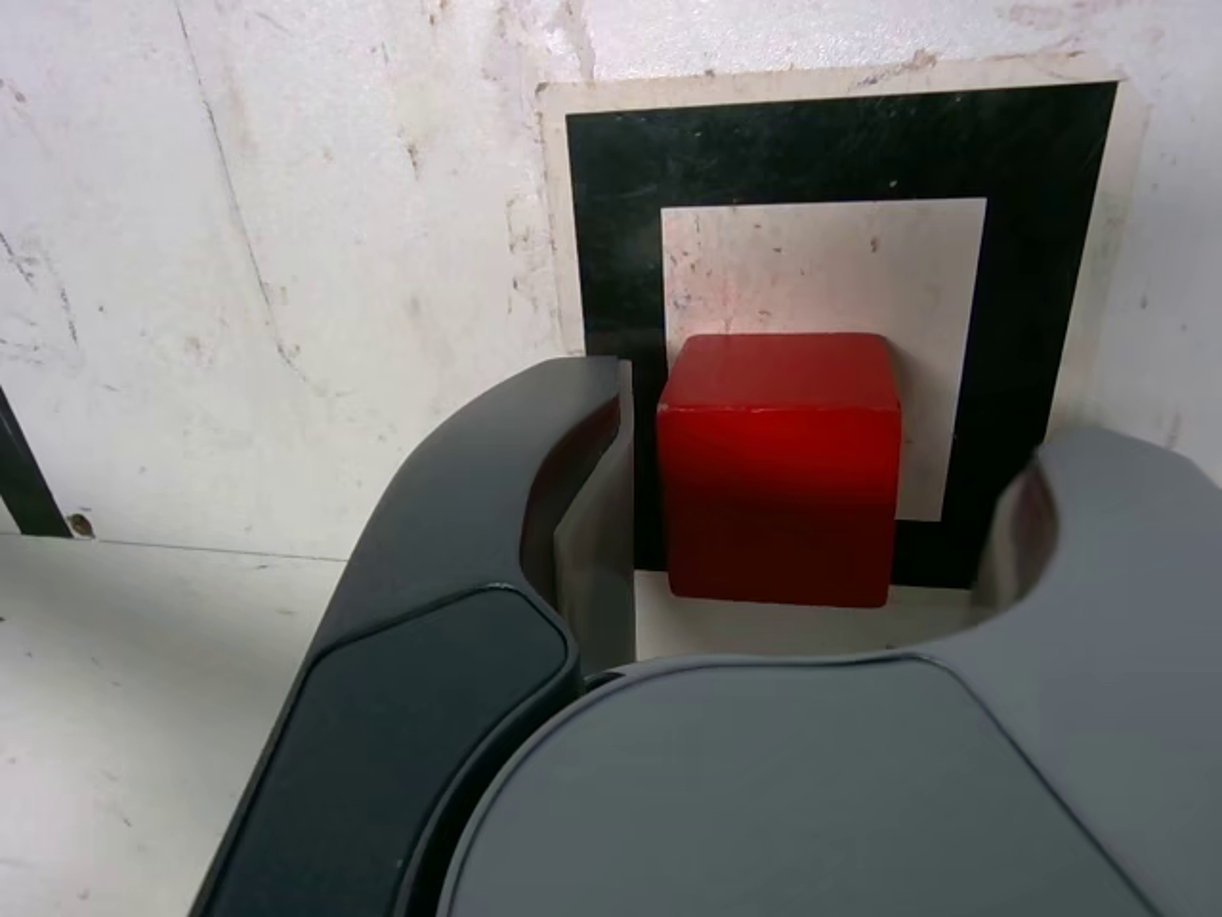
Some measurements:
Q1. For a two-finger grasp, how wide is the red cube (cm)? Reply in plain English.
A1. The width across the red cube works out to 3.8 cm.

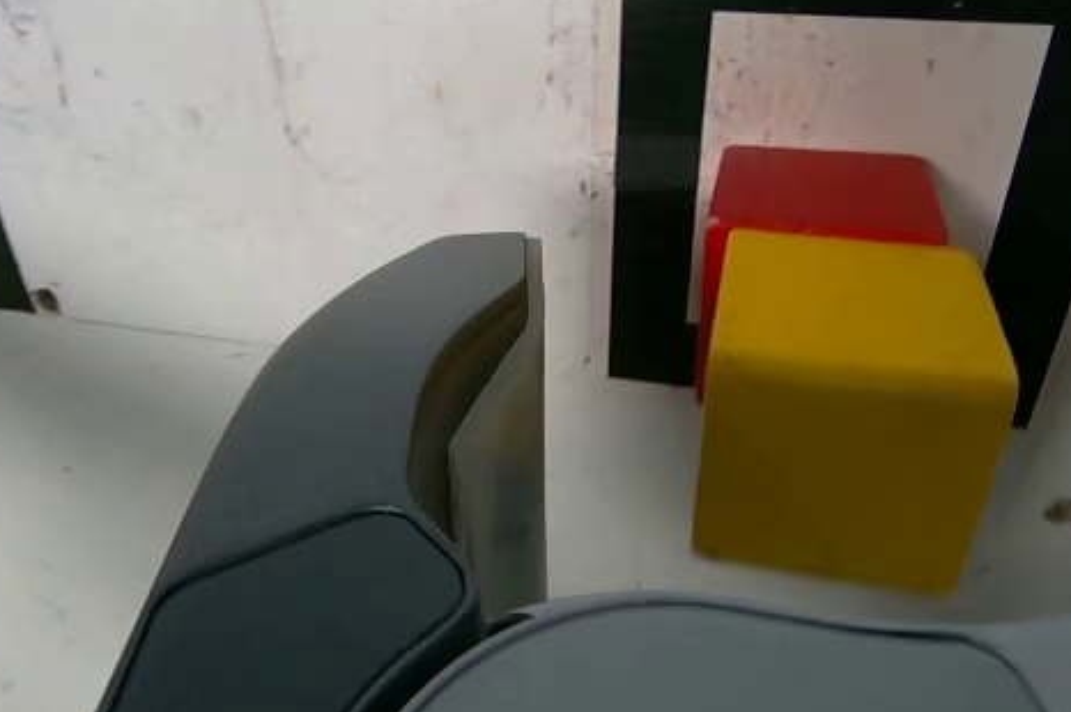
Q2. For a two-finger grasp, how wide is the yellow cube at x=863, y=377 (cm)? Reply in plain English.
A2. The width across the yellow cube at x=863, y=377 works out to 3.9 cm.

